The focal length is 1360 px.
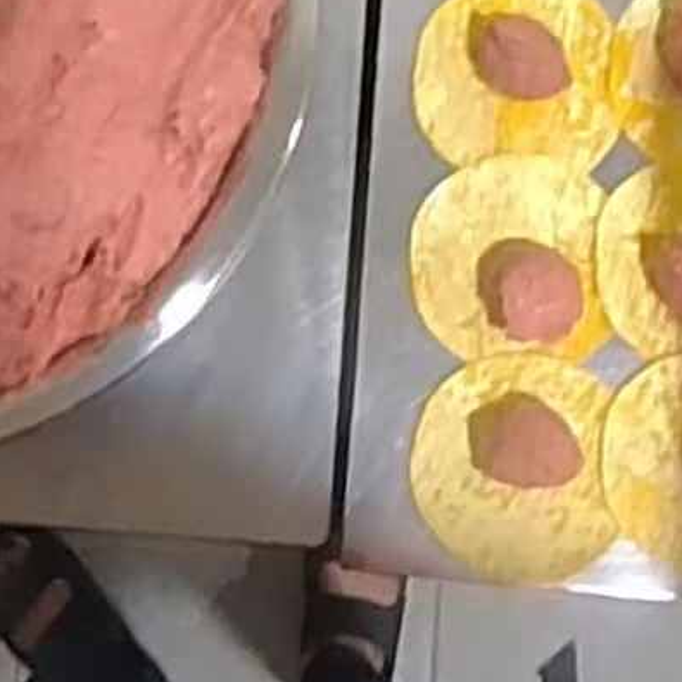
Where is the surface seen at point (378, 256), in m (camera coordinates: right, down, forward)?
(0.015, -0.033, 0.525)

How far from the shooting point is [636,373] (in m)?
0.529

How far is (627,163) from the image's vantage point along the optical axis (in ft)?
1.744

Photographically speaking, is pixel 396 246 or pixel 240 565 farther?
pixel 240 565

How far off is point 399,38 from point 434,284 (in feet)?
0.319

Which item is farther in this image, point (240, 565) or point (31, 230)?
point (240, 565)

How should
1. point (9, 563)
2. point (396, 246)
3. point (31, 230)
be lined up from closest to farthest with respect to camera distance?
point (31, 230), point (396, 246), point (9, 563)

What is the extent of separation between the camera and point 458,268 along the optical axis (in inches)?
20.75

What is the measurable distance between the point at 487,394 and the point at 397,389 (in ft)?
0.113

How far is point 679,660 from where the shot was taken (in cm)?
124.0

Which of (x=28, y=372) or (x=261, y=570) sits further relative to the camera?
(x=261, y=570)

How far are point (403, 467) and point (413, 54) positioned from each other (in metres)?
0.160

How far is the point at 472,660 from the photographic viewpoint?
1295 millimetres

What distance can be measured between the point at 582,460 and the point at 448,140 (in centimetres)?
13.2

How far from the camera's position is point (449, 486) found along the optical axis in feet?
1.728

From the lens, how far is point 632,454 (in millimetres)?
527

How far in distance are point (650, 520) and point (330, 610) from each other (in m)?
0.727

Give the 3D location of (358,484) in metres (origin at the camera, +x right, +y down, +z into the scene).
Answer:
(0.006, 0.054, 0.527)

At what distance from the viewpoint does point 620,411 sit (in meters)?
0.527

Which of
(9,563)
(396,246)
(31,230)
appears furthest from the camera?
(9,563)

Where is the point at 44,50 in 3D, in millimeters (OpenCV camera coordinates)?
(-87, -85, 389)

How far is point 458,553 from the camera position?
0.527 m

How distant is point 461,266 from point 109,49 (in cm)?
18.1
